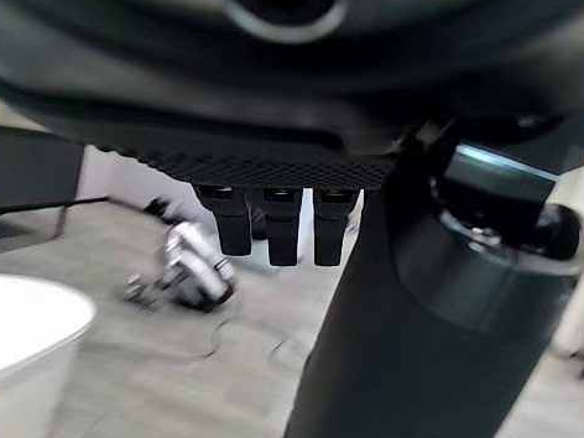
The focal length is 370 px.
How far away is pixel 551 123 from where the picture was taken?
0.060 meters

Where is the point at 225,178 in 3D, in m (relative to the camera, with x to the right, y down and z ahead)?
(-0.015, -0.009, 0.091)

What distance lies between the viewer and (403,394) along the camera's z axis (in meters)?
0.074

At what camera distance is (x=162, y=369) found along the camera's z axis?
1.259m

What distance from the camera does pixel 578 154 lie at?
6.1 centimetres

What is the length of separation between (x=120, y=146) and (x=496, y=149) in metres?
0.065

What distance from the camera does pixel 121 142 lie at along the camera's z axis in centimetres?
7.0

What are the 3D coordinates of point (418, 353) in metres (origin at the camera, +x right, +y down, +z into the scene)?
(0.025, 0.026, 0.070)

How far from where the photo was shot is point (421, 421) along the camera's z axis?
0.074 meters

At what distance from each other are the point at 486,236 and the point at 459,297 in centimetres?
1.2

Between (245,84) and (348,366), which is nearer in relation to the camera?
(245,84)

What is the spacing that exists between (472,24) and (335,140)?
25 millimetres

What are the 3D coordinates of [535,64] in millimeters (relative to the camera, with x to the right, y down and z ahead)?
(32, -20, 50)

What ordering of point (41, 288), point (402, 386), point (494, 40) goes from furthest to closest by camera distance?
1. point (41, 288)
2. point (402, 386)
3. point (494, 40)

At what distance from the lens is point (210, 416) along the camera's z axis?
111.2 centimetres

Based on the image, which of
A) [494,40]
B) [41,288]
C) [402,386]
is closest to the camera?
[494,40]

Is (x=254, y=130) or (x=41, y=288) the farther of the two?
(x=41, y=288)

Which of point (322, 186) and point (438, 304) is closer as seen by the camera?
point (438, 304)

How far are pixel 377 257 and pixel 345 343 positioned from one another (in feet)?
0.068

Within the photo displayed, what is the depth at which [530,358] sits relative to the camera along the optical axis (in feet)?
0.212

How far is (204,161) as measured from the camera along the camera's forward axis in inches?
3.07

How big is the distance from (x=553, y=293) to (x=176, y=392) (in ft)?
4.270

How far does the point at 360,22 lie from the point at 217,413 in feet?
4.178
